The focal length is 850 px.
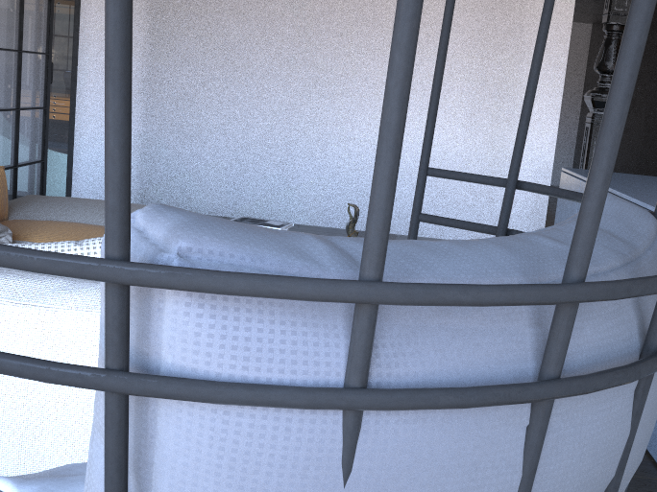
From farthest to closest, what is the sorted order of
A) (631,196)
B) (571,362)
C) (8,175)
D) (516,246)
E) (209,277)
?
(8,175), (631,196), (516,246), (571,362), (209,277)

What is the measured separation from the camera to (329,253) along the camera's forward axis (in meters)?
0.47

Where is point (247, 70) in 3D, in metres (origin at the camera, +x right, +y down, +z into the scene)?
(-0.66, -1.43, 6.90)

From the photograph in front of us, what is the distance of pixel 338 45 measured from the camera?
6822 mm

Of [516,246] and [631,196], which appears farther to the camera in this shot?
[631,196]

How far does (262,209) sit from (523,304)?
6.72m

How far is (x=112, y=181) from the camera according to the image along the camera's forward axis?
0.39 m

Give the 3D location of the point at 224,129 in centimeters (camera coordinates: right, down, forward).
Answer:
(-86, -96, 700)

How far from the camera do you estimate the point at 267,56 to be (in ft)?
22.5

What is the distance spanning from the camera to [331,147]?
22.9ft

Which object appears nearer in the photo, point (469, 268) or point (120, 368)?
point (120, 368)

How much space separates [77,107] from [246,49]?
149 cm

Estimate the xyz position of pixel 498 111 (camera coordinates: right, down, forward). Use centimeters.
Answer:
(137, -109, 684)

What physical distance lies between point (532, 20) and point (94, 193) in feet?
12.7

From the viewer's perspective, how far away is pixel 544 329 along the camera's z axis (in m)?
0.50

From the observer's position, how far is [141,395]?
0.42 metres

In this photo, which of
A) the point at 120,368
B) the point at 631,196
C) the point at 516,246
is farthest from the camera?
the point at 631,196

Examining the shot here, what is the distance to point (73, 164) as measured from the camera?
714cm

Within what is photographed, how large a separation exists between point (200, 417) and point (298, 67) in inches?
261

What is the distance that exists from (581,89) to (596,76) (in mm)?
728

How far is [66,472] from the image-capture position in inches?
34.9

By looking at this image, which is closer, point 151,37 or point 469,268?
point 469,268

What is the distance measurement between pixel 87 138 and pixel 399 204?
264 cm
